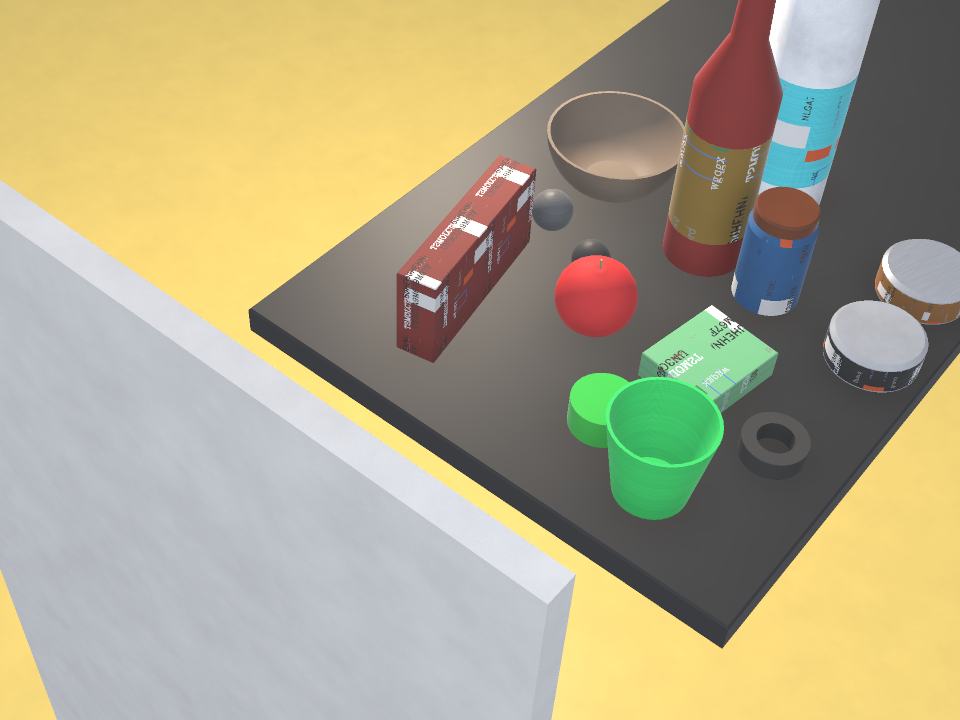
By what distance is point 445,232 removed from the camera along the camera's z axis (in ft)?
3.84

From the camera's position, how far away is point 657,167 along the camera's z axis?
53.68 inches

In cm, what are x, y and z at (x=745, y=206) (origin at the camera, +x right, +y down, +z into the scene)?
(23.6, -13.7, 122.5)

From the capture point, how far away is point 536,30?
2.81m

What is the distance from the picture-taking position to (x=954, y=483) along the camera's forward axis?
2051mm

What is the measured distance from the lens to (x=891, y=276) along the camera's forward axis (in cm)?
124.2

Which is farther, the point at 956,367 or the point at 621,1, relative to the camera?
the point at 621,1

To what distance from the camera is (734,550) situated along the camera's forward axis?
1.07 metres

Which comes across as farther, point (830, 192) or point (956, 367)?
point (956, 367)

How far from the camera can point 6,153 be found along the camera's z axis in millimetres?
2469

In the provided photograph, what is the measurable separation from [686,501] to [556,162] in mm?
387

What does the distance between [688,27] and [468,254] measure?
54.7cm

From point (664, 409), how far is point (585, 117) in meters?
0.40

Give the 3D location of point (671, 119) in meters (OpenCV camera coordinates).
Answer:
(0.188, -0.236, 1.352)

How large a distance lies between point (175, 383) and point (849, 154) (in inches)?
36.18

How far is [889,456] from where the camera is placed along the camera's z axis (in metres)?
2.08

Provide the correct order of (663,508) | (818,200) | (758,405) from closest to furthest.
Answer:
(663,508)
(758,405)
(818,200)
